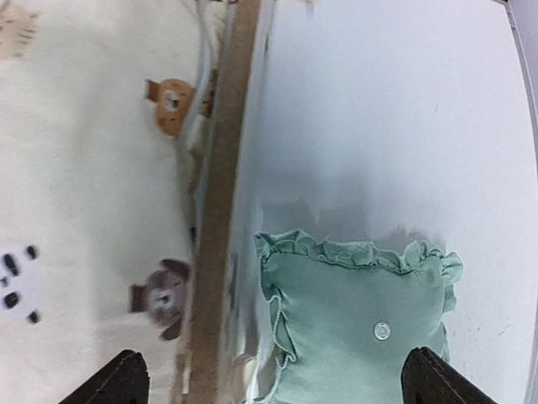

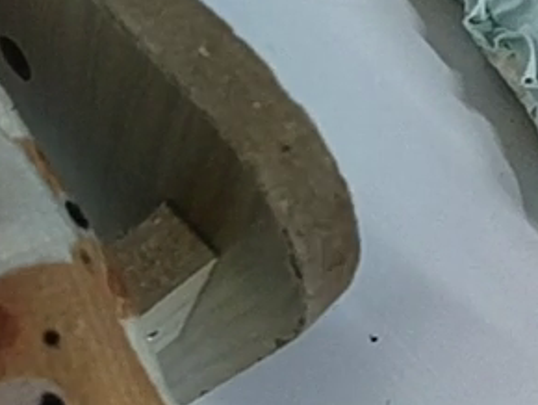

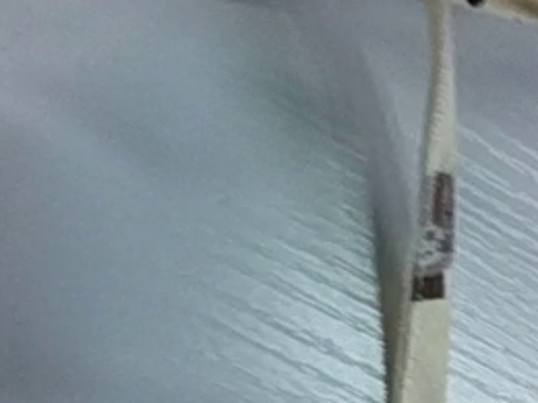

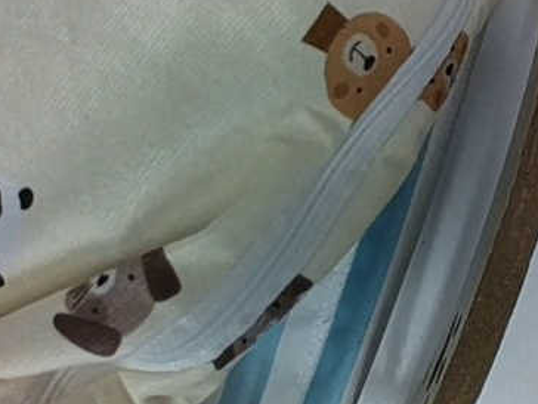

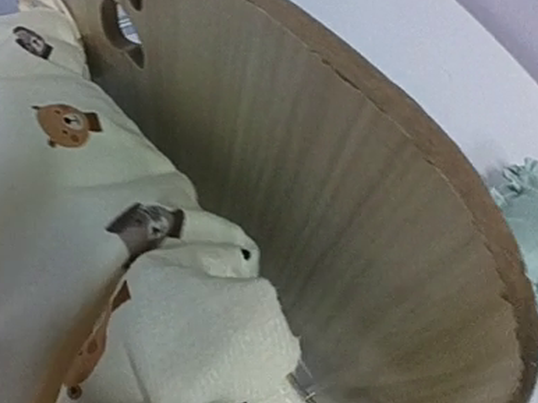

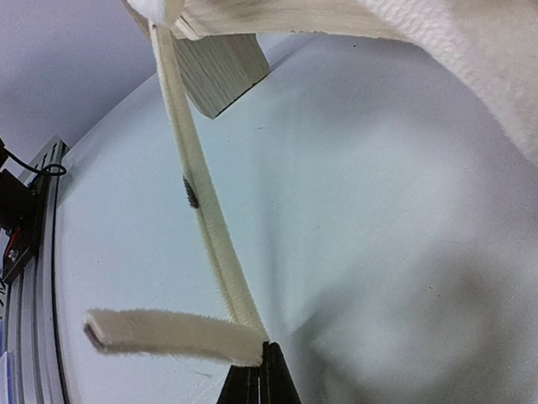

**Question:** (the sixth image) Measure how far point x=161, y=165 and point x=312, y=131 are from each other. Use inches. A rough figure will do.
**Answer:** ~5 inches

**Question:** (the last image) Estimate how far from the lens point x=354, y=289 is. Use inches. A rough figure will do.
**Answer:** Somewhere near 4 inches.

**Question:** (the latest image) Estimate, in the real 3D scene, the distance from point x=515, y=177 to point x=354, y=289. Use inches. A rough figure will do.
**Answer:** Straight line: 4 inches.

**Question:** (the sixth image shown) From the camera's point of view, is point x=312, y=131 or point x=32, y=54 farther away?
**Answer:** Farther: point x=32, y=54

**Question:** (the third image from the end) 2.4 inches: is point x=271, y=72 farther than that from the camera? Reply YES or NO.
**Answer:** YES

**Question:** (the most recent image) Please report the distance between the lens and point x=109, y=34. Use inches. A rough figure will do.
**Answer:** About 15 inches from the camera.

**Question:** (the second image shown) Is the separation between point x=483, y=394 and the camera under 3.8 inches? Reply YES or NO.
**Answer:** NO

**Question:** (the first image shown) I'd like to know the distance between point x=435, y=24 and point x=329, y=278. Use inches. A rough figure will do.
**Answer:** Close to 13 inches.

